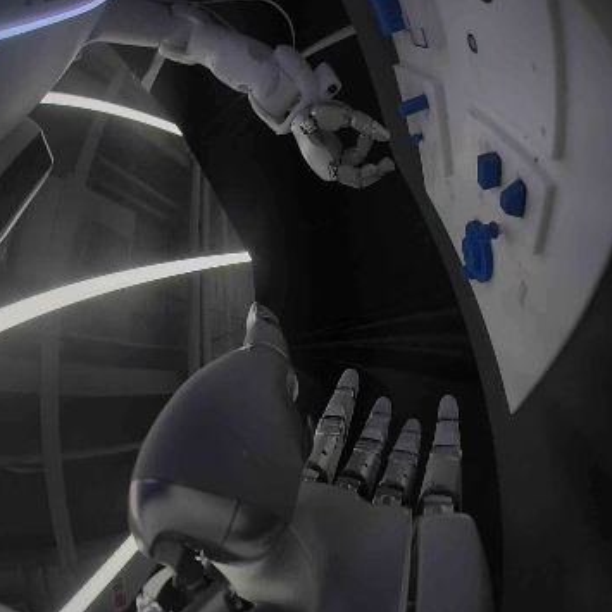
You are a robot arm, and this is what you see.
<question>Is pixel (431, 169) more remote from the camera than pixel (197, 138)? Yes or no?</question>
<answer>No</answer>
<question>I'm trying to tell which is farther from the camera, pixel (411, 154) or pixel (93, 247).</question>
<answer>Pixel (93, 247)</answer>
<question>From the camera, how far is pixel (133, 364) (m)?</question>
<answer>1.87 meters</answer>
<question>Pixel (254, 228) is how far from the camera (m)?</question>
<answer>1.69 meters</answer>
<question>Depth of pixel (116, 469) from the viewer (m)?</question>
<answer>1.49 meters</answer>
